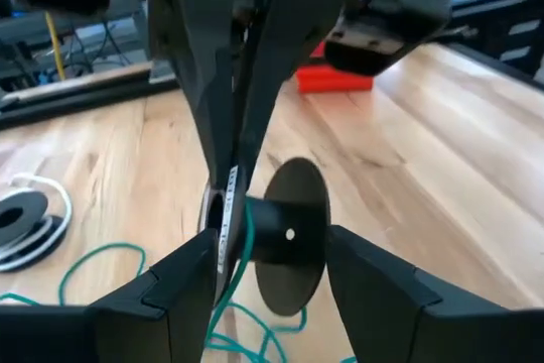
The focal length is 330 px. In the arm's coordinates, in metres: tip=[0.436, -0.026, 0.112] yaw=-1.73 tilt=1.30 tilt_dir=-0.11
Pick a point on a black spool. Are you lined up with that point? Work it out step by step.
Black spool: pixel (285, 247)
Spot straight below the gripper: (285, 295)
Error right in the picture ≈ 0.003 m
Error up in the picture ≈ 0.014 m
Picture right, in the arm's axes = (cos(yaw), sin(yaw)) = (cos(-1.73), sin(-1.73)) = (-0.159, -0.987)
Picture up, in the arm's axes = (-sin(yaw), cos(yaw)) = (0.987, -0.159)
Move = error right × picture right + error up × picture up = 0.003 × (-0.159, -0.987) + 0.014 × (0.987, -0.159) = (0.013, -0.005) m
Target = tip + move = (0.436, -0.026) + (0.013, -0.005) = (0.449, -0.031) m
Length of the move = √(0.013² + (-0.005)²) = 0.014 m
Lined up (within 0.02 m)? 0.014 < 0.02, so yes
